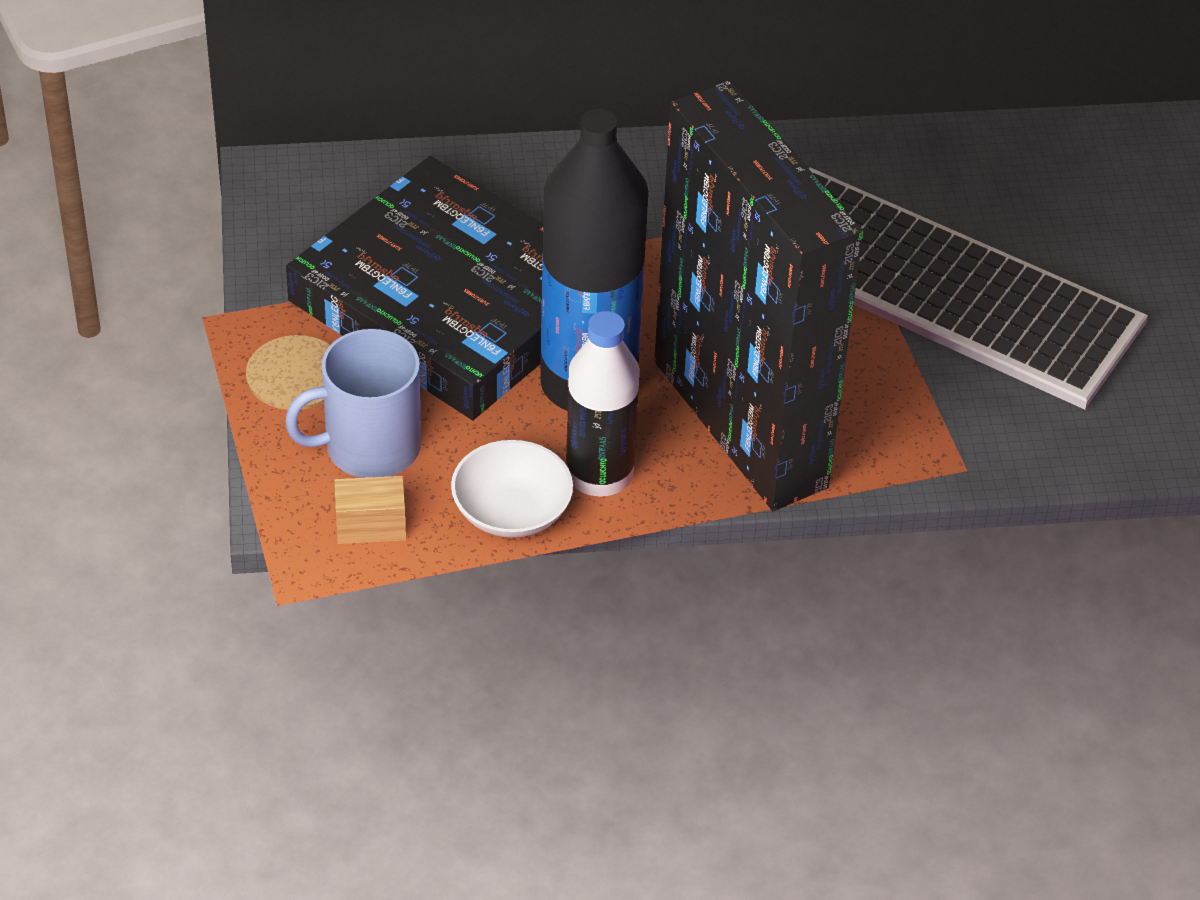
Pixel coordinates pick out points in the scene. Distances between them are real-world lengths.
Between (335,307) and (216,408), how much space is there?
37.31 inches

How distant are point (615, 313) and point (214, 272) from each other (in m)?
1.377

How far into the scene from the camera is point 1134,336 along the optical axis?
8.765 ft

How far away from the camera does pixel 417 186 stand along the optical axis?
2719 mm

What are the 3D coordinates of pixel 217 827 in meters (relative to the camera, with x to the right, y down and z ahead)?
(-0.413, 0.407, 3.144)

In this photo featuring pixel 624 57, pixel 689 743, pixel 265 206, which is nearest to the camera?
pixel 265 206

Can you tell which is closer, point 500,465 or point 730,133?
point 730,133

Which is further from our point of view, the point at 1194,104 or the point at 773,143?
the point at 1194,104

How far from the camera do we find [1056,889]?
3123 mm

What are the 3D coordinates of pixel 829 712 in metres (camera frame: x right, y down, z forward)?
(0.258, 0.295, 3.271)

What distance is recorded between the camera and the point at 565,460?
2562 millimetres

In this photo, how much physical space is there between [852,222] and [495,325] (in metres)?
0.415

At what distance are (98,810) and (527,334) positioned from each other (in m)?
0.885

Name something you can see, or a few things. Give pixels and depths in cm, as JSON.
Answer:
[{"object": "bottle", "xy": [590, 248], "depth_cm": 244.3}, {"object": "box", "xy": [754, 293], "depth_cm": 239.9}]

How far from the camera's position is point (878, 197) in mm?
2776

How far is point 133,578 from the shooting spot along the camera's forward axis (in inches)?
132.63

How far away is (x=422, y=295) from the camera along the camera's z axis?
262.5 cm

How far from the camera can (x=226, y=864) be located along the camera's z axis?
3.113 meters
